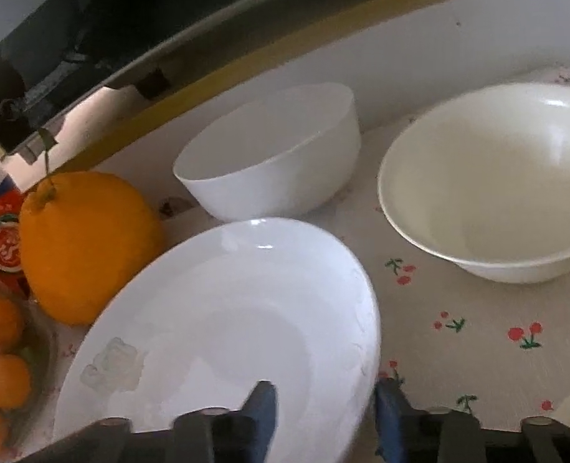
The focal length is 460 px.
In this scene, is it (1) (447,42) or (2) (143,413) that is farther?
(1) (447,42)

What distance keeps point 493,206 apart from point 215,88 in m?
0.194

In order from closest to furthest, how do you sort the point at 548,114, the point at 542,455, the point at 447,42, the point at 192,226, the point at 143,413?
1. the point at 542,455
2. the point at 548,114
3. the point at 143,413
4. the point at 447,42
5. the point at 192,226

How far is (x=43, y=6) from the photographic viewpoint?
0.709ft

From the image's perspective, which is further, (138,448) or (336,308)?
(336,308)

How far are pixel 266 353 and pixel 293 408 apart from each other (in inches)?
1.38

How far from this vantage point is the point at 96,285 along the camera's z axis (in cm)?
25.4

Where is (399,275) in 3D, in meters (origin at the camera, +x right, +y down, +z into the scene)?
(0.052, 0.020, 0.205)

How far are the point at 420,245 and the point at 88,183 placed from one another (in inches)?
7.89

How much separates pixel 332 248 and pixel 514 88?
0.387ft

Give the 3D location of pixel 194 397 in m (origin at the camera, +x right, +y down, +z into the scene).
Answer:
(-0.045, 0.078, 0.209)

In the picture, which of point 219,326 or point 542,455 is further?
point 219,326

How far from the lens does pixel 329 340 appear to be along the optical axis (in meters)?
0.189

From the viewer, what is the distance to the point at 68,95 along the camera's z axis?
250 mm

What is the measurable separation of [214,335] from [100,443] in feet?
0.506

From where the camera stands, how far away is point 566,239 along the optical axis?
6.80 inches

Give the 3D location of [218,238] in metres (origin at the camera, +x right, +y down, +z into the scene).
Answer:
(-0.035, 0.004, 0.244)

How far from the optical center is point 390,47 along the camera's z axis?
27.9cm

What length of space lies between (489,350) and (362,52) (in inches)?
8.05

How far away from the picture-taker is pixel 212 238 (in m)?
0.245

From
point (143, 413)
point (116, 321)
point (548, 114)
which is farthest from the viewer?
point (116, 321)

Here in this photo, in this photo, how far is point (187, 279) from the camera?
0.809 feet

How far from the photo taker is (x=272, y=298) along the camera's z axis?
0.223m
